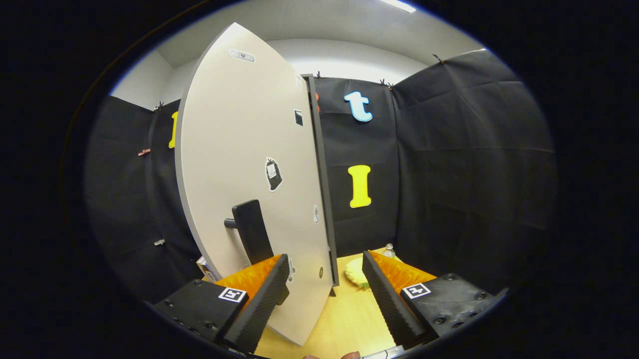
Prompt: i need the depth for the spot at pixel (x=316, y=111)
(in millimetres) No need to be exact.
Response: 404

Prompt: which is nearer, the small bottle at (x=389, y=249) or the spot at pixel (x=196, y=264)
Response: small bottle at (x=389, y=249)

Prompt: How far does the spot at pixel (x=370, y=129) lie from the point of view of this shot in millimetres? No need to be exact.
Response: 1015

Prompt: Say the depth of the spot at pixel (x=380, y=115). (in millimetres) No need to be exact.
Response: 1010

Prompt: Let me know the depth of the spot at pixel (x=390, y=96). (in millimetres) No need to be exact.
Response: 996

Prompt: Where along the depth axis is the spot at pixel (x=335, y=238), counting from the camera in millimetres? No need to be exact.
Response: 1078

